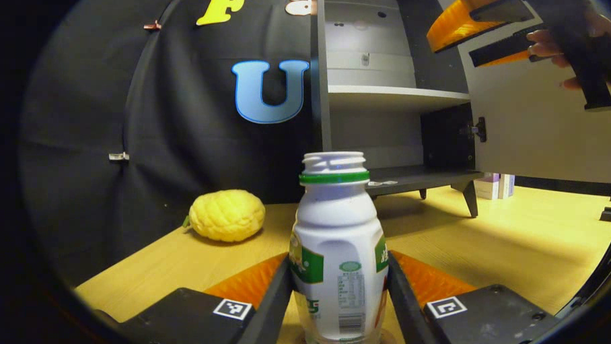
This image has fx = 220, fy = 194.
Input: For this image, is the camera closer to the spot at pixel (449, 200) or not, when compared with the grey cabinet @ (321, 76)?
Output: No
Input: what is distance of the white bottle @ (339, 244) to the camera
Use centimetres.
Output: About 10.2 centimetres
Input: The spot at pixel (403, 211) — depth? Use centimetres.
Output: About 57.5 centimetres
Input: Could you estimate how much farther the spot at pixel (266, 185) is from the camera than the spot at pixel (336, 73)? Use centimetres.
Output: About 20.8 centimetres
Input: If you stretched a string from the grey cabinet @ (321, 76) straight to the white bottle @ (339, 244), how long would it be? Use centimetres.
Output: About 33.6 centimetres
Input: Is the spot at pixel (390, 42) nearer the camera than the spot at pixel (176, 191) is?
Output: Yes
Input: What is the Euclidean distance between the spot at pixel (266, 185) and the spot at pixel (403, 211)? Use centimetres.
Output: About 49.5 centimetres
